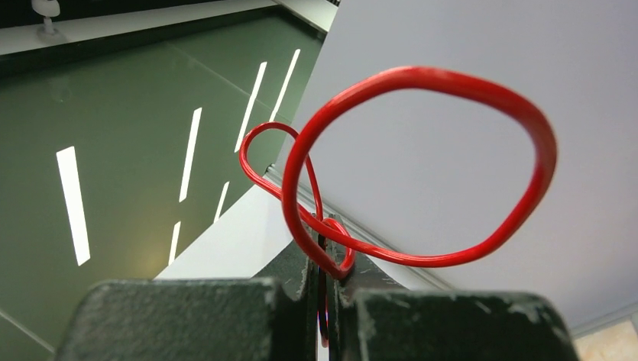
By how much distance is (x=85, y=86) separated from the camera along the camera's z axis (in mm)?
1264

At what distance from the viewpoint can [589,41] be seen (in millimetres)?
575

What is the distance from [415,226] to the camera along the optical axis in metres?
0.95

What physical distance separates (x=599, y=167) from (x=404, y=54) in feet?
1.54

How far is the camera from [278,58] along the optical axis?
2.17 m

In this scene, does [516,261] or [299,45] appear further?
[299,45]

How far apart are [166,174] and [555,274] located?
1.22 meters

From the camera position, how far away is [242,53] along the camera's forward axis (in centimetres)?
200.9

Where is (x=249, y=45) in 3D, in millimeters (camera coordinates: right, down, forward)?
(-442, -861, 2101)

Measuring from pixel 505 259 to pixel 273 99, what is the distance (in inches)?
53.57

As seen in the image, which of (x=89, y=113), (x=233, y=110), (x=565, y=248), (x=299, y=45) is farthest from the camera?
(x=299, y=45)

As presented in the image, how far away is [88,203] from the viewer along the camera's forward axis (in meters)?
0.96

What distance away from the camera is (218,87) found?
1651 millimetres

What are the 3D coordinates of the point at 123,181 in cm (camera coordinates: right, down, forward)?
(-62.5, 0.2, 105.8)

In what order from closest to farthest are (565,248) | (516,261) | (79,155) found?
(565,248), (516,261), (79,155)

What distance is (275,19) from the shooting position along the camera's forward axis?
257.6cm

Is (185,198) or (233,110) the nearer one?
(185,198)

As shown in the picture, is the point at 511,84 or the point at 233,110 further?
the point at 233,110

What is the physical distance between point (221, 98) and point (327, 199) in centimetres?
87.8

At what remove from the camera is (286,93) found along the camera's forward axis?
6.269 ft

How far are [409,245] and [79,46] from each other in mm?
1463

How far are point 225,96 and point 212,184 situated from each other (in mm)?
599

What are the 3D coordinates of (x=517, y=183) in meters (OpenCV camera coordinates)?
(0.465, 0.007, 0.760)
